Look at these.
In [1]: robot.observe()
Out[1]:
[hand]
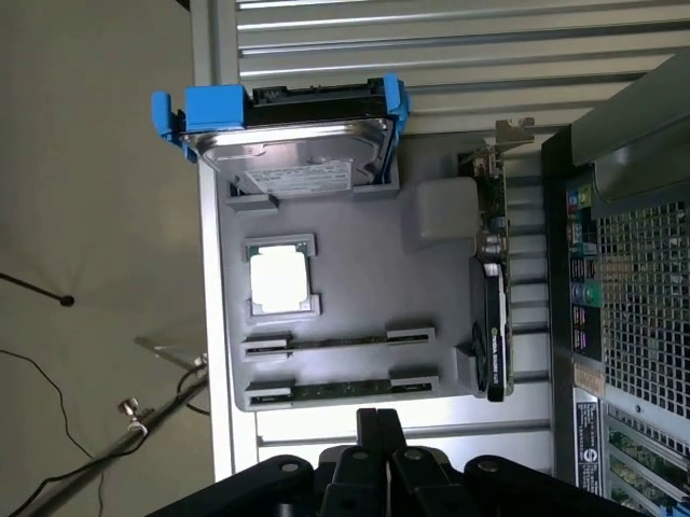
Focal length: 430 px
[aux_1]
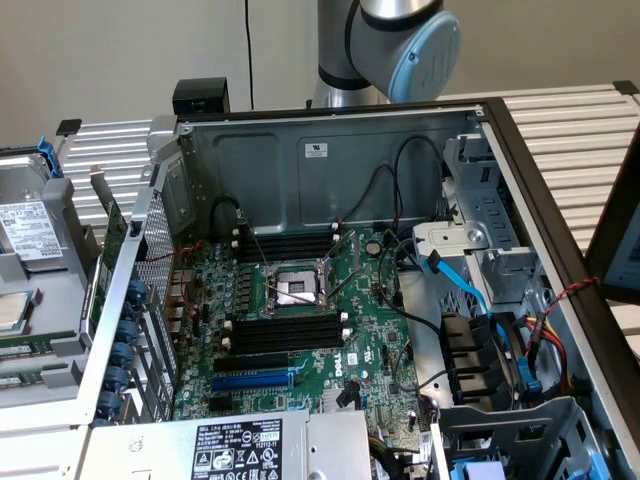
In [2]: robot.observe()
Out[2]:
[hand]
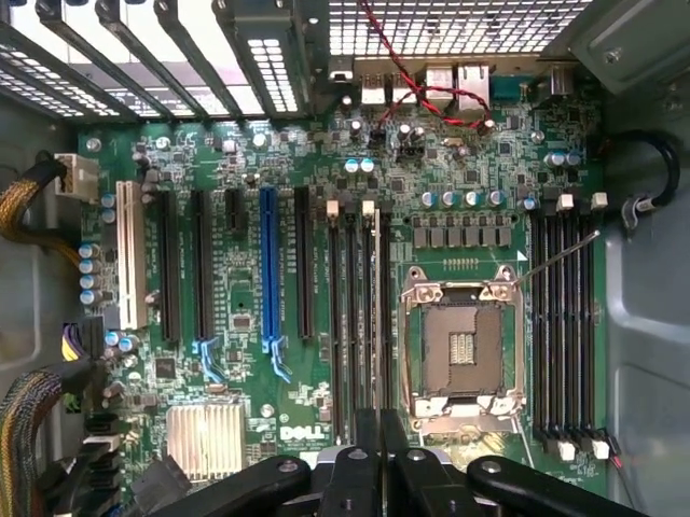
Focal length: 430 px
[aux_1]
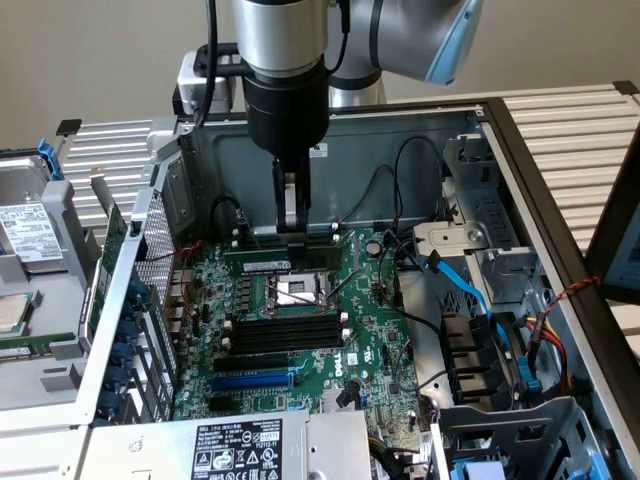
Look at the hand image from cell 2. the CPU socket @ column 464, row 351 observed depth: 26.1 centimeters.
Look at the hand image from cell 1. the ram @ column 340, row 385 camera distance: 33.1 centimeters.
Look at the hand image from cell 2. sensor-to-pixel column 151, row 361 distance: 25.9 centimeters.
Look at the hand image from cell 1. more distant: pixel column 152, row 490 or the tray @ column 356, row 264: Pixel column 152, row 490.
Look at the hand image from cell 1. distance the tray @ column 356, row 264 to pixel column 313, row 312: 5.1 centimeters.
